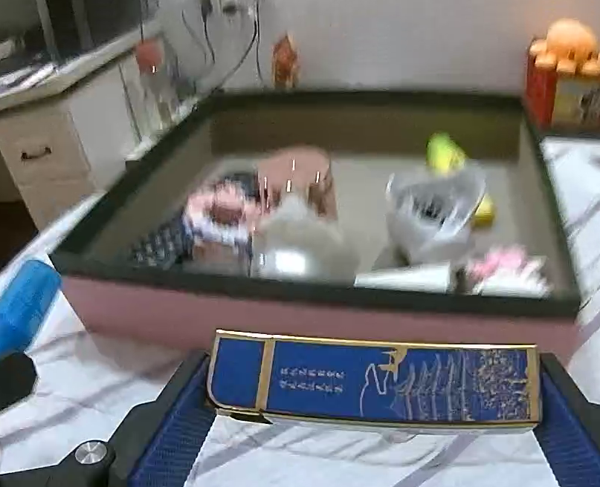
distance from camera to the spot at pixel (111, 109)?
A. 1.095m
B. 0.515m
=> A.
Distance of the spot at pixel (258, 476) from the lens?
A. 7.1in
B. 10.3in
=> A.
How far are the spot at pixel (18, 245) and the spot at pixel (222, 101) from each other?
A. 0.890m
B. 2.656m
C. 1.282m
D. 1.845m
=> D.
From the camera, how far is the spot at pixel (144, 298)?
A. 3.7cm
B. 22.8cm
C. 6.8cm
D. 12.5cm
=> B.
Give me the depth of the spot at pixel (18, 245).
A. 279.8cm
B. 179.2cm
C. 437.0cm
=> B.
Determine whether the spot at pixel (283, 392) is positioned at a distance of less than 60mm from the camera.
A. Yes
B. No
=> B.
